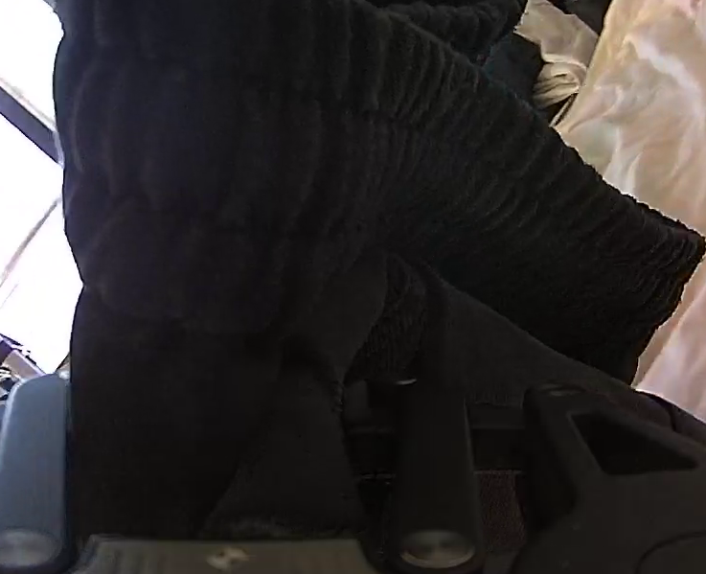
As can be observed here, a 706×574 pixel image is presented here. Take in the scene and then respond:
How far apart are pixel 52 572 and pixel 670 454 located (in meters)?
0.068

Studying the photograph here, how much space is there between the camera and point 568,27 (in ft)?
3.962

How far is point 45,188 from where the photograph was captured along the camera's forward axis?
184.2 cm

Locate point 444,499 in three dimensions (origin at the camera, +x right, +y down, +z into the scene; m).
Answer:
(0.010, 0.022, 0.072)

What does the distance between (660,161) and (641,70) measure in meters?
0.143

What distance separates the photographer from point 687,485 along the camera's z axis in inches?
2.74

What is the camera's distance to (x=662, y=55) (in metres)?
0.515

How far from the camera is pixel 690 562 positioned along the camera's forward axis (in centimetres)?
5.9

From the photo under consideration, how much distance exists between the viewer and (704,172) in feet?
1.269

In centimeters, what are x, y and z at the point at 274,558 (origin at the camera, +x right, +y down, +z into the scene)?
(-0.6, 2.4, 6.1)

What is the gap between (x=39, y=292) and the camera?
189.9cm

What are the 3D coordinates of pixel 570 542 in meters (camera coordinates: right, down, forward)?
(0.021, 0.025, 0.063)

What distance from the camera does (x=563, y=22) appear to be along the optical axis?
1227mm

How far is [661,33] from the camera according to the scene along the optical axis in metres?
0.535

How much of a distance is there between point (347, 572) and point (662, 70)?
538 millimetres
